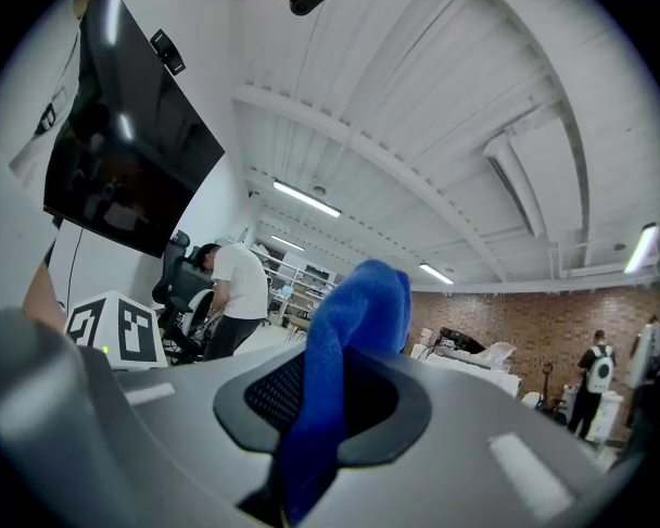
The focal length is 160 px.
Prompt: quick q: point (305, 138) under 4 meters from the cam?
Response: Yep.

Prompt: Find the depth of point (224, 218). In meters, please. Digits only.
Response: 2.731

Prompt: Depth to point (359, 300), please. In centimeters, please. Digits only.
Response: 9.7

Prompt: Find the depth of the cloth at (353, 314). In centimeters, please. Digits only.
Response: 9.3

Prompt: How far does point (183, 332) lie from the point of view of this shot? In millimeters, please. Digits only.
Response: 957

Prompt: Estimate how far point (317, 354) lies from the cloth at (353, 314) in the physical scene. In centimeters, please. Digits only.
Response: 3.0

